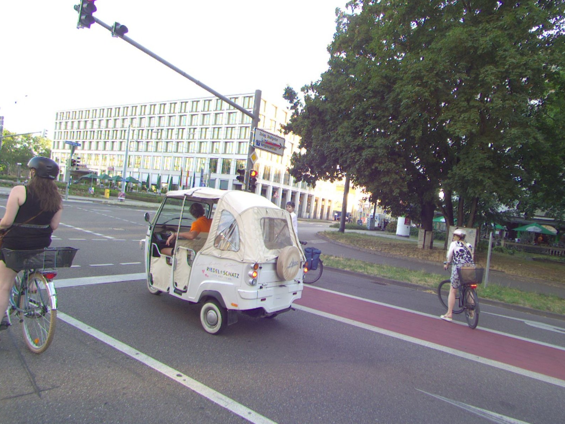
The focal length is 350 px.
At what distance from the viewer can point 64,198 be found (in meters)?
3.57

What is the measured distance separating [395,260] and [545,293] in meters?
5.74

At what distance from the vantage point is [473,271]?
5.96 metres

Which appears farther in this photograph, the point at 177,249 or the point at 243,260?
the point at 177,249

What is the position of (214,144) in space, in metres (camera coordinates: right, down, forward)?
(-14.30, -13.86, 75.71)

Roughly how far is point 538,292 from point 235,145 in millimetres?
65167

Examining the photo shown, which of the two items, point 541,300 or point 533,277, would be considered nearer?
point 541,300

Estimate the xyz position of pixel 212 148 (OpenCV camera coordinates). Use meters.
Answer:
(-14.91, -13.01, 75.81)

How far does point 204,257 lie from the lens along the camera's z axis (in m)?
4.40

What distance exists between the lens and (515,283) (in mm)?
12232

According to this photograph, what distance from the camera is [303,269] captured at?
16.1 feet

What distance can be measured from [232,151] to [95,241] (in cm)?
6179

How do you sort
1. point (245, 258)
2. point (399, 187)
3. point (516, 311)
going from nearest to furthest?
point (245, 258) < point (516, 311) < point (399, 187)

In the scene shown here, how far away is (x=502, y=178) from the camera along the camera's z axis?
12.4m

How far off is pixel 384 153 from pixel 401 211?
27.2 ft

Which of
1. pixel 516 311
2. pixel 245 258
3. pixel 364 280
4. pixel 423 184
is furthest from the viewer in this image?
pixel 423 184

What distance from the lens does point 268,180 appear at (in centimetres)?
7518

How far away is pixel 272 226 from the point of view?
5.04 m

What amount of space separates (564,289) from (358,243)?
9790 millimetres

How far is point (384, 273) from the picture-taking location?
10846 mm

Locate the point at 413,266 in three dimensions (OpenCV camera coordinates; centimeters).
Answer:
(540, 215, 1398)

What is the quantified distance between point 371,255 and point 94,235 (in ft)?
37.5

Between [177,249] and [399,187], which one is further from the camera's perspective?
[399,187]
